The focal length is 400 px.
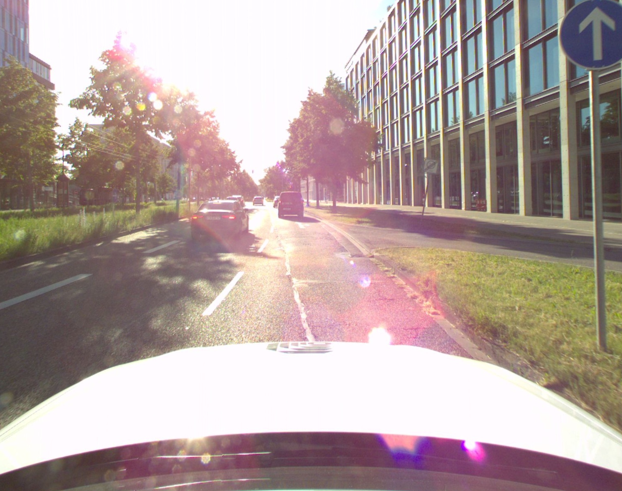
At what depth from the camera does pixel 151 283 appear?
276 inches

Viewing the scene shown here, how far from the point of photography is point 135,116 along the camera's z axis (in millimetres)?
18881

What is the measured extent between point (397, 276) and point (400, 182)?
158 feet

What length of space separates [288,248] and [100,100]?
11705mm

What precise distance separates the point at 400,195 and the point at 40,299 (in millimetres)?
51354

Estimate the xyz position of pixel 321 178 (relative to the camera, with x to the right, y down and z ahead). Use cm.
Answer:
(101, -733, 4312)

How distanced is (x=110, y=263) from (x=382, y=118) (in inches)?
1974

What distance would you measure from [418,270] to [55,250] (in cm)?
910

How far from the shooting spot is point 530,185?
83.0ft

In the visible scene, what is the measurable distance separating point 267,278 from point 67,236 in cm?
726

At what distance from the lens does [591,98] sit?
22190mm

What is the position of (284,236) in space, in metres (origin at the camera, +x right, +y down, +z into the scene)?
(-1.04, -0.40, 15.26)

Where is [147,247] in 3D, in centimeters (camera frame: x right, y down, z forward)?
(-491, 5, 1180)

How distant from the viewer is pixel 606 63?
3.28 metres

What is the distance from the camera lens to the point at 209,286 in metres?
6.83

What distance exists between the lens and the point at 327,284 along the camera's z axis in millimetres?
6933

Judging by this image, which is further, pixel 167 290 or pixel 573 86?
pixel 573 86

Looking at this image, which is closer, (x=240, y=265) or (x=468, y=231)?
(x=240, y=265)

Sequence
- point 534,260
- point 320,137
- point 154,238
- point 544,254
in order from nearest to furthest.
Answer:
point 534,260
point 544,254
point 154,238
point 320,137

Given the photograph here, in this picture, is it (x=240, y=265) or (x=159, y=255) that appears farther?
(x=159, y=255)

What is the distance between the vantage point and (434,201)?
48.1m

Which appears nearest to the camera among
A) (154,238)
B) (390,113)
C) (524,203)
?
(154,238)

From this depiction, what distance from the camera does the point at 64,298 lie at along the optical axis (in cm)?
606
